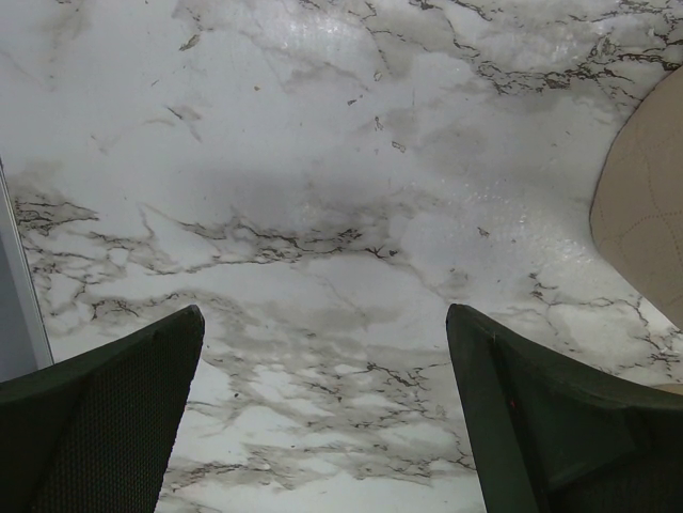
How far back from the lens is the point @ (647, 234) in centimetres? Roughly is fine. Its depth is about 14 centimetres.
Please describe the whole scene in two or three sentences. The camera looks down on a white surface with grey and dark marble-like veins, most of it bare. Two dark gripper fingers reach in from the bottom corners. A tan item with a dotted, stitch-like pattern is partly visible on the right, and a grey item with a pale edge is cut off on the left.
quick q: the point at (541, 92) under 38 centimetres from the cam? yes
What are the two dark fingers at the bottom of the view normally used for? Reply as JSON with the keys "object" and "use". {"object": "gripper fingers", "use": "closing on things to grasp, hold and move them"}
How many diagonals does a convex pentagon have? A convex pentagon has five diagonals.
I need the actual distance from the point @ (647, 234) to the point at (284, 483), not the on-screen one. Report lengths in centimetres. Roughly is fine. Close to 24 centimetres.
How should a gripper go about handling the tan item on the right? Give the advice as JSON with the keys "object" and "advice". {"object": "tan item with dotted lines", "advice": "Move the camera to the right first to see all of it, then grip it gently, since its material and full shape aren't clear from this view."}
